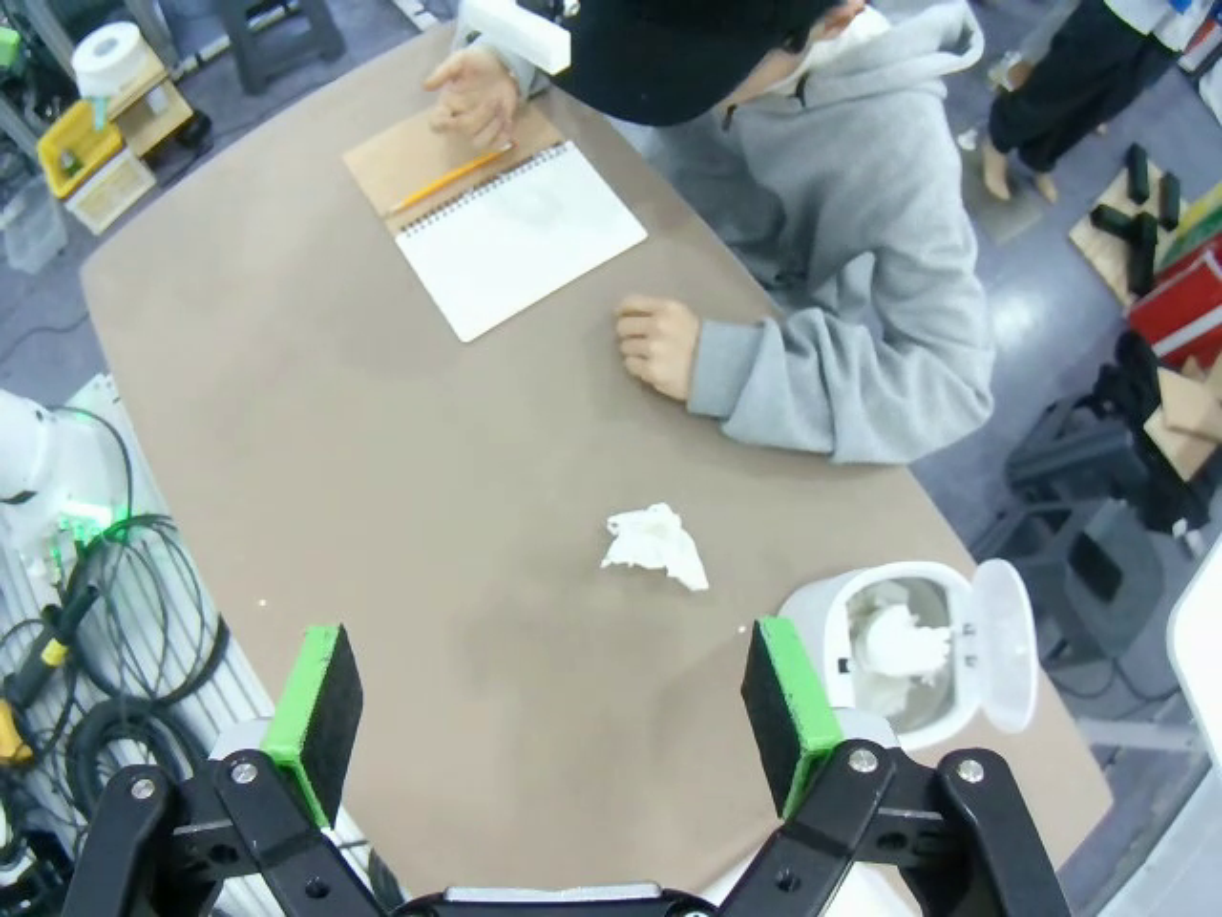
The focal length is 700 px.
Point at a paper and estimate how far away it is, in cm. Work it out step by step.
Location: (652, 539)
Endpoints: (608, 528), (698, 552)
Size in pixels = √((698 - 608)² + (552 - 528)²) = 93 px
Physical size ≈ 7.9 cm
Depth = focal length × physical size / size in pixels = 700 × 7.9 / 93 = 59.5 cm
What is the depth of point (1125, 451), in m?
1.170
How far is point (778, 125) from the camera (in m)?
0.570
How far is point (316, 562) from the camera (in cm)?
57.6
